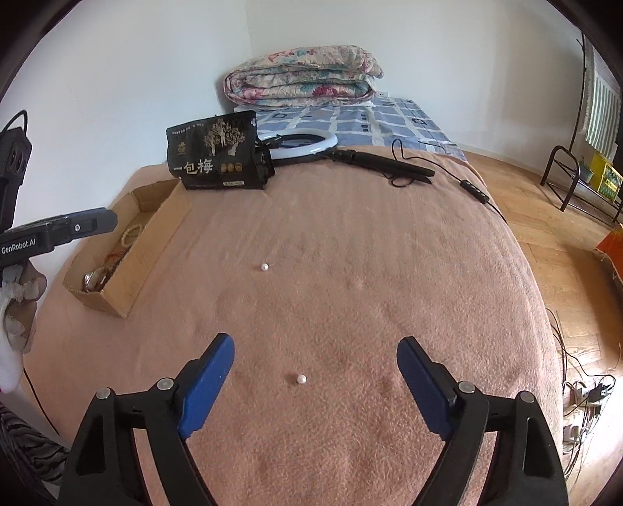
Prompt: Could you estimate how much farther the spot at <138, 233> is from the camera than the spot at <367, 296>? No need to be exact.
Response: 12 centimetres.

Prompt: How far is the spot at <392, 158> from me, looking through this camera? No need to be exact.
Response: 46 centimetres.

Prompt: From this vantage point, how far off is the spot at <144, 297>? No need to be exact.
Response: 28 centimetres.

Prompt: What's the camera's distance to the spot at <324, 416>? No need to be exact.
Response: 18 centimetres.

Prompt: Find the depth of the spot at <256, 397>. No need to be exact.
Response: 19 centimetres.

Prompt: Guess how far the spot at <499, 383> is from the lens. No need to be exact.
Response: 17 centimetres.

